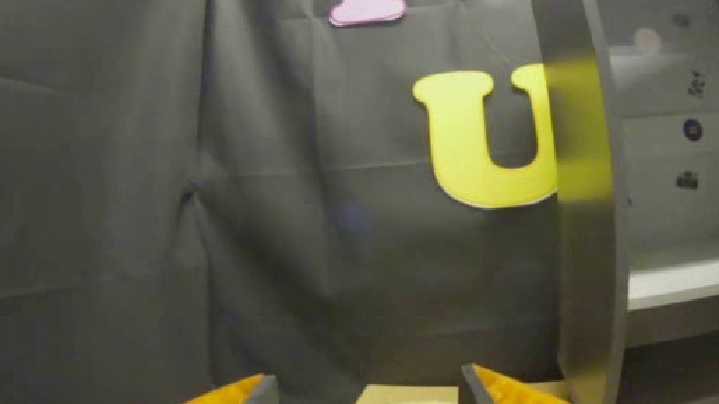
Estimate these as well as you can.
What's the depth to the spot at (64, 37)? 67 cm
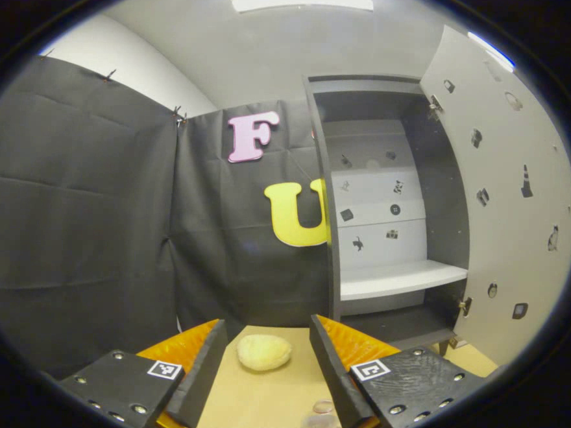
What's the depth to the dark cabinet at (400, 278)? 48 cm
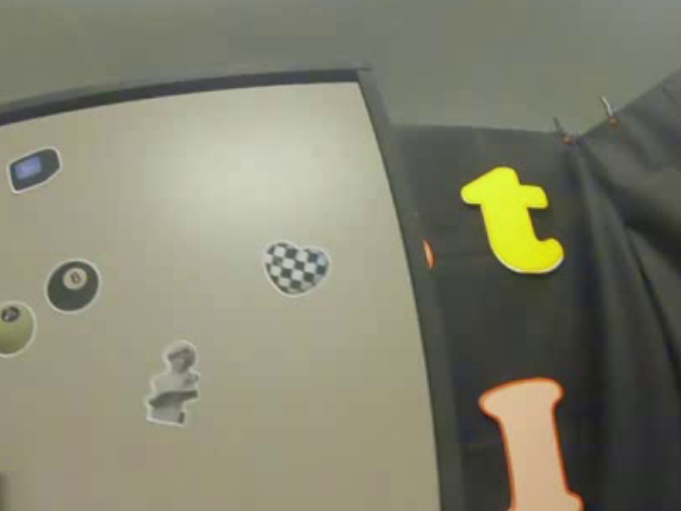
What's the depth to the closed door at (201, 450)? 32 cm
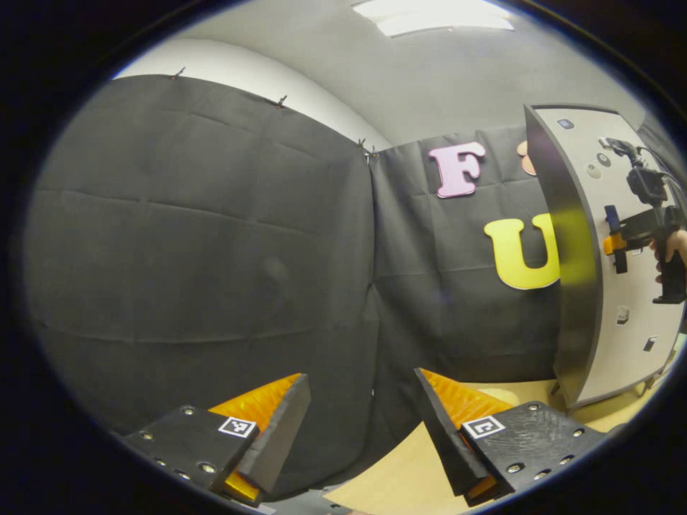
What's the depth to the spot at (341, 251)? 97 cm
